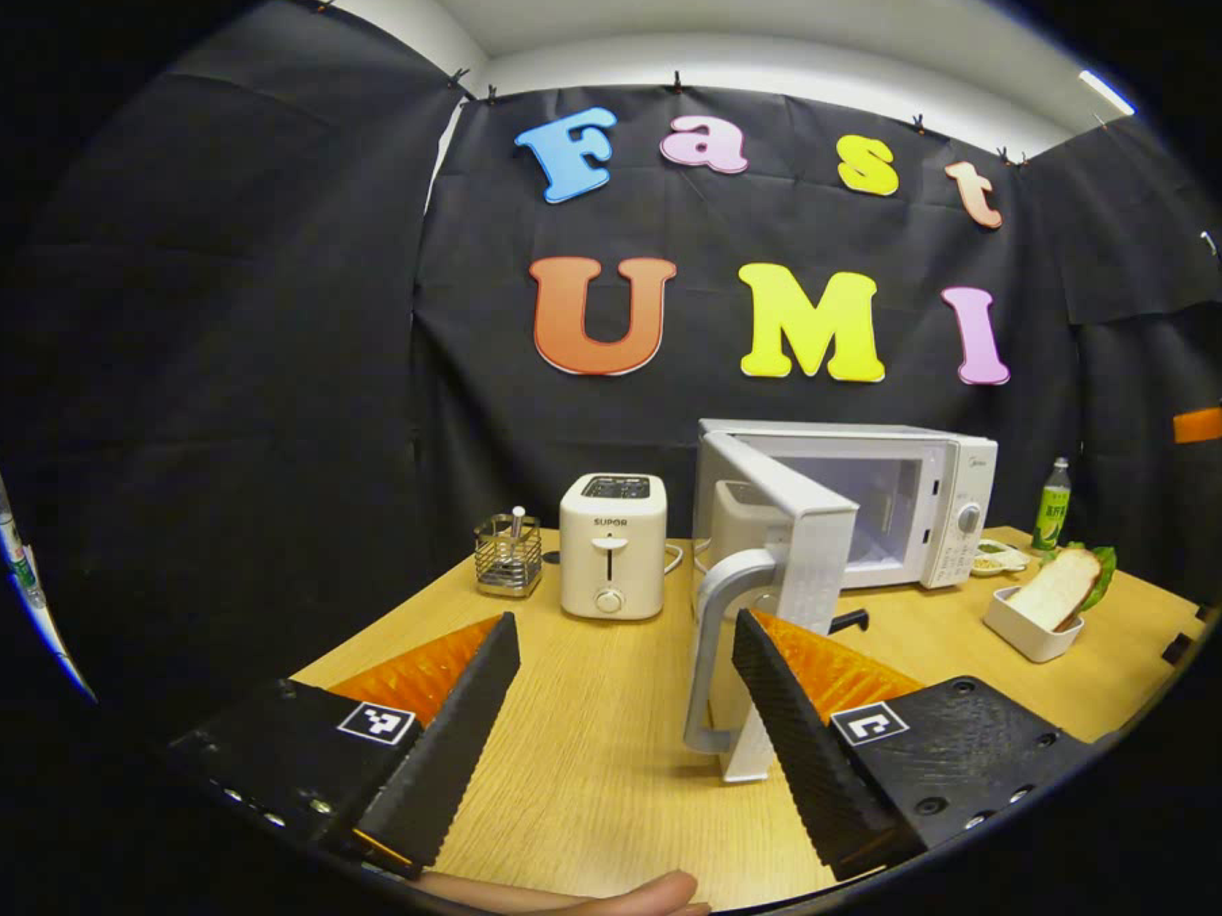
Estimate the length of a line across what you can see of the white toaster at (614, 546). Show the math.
Physical span ≈ 12.0 cm
Endpoints: (560, 546), (665, 546)
Apparent span = 665 - 560 = 105 px
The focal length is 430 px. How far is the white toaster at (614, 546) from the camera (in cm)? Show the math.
Distance from the camera = focal length × physical span / apparent span = 430 × 12.0 / 105 = 49.1 cm
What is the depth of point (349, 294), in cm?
69.9
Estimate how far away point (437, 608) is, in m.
0.465
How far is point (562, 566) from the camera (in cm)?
49.2
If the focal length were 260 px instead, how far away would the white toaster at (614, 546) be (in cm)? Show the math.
Distance from the camera = focal length × physical span / apparent span = 260 × 12.0 / 105 = 29.7 cm
